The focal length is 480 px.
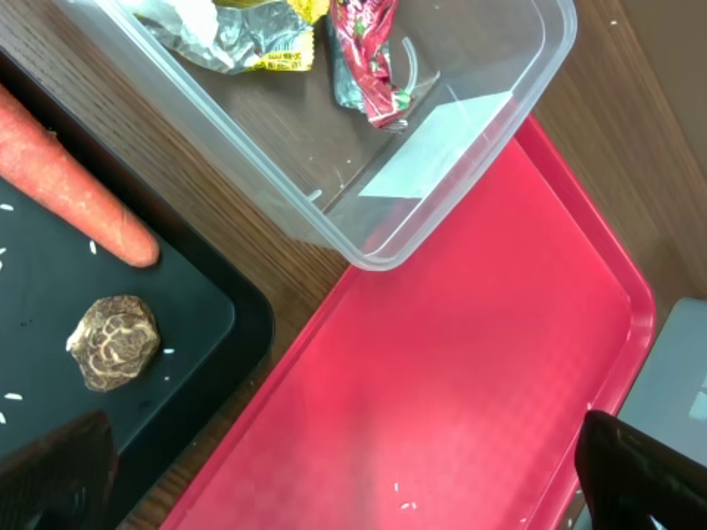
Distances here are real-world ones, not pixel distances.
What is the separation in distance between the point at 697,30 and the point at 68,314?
507 mm

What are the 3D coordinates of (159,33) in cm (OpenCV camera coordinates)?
(-9.5, -11.4, 23.2)

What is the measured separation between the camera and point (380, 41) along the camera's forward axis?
289mm

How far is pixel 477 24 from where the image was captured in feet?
0.918

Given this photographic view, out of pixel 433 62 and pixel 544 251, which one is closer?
pixel 433 62

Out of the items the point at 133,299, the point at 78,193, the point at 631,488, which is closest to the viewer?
the point at 631,488

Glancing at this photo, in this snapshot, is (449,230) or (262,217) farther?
(449,230)

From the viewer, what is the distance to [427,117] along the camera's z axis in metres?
0.313

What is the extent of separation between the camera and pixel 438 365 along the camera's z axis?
1.135 ft

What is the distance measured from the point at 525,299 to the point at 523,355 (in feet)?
0.150

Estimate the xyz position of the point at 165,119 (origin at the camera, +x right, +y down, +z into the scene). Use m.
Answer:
(-0.099, -0.076, 0.250)

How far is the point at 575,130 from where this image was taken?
402mm

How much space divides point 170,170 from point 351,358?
6.22 inches

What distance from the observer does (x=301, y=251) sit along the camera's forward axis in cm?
29.2

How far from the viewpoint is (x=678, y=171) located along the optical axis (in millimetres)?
480

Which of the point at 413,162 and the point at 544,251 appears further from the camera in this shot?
the point at 544,251

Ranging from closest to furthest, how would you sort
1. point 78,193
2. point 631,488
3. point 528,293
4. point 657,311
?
point 631,488
point 78,193
point 528,293
point 657,311

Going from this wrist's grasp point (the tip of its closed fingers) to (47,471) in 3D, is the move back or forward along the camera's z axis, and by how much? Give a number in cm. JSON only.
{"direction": "back", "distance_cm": 2.1}

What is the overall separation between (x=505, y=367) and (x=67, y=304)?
306 mm

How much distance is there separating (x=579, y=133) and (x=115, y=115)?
356 millimetres

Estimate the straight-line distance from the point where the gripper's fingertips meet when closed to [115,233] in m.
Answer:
0.177

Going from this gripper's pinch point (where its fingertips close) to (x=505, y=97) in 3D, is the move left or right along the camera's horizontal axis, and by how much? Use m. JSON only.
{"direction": "right", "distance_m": 0.081}

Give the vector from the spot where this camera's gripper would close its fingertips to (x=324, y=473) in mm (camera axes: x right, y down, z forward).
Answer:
(-17, 100, 211)

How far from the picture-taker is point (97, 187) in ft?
0.715

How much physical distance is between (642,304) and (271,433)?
36.3 cm

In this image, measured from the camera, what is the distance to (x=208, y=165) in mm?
262

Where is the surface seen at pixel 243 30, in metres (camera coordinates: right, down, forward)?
(-0.057, -0.122, 0.246)
